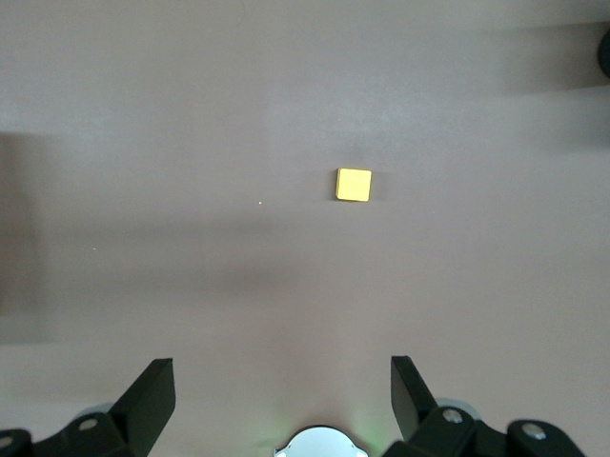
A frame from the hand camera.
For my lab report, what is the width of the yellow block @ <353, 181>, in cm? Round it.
approx. 5cm
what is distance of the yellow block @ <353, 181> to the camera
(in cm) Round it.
approx. 59cm
